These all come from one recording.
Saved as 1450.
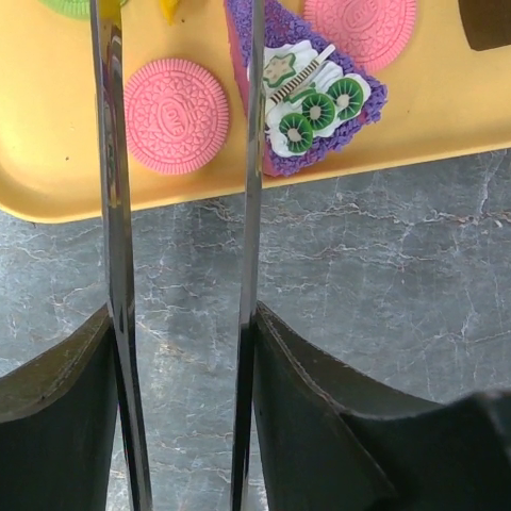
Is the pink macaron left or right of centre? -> left
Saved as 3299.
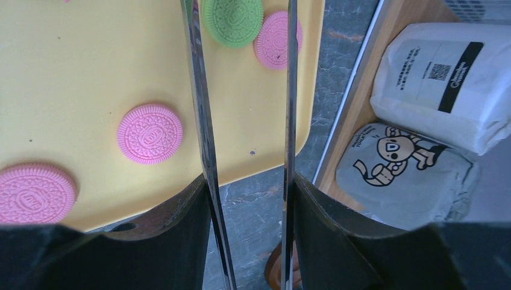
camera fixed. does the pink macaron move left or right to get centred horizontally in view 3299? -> right
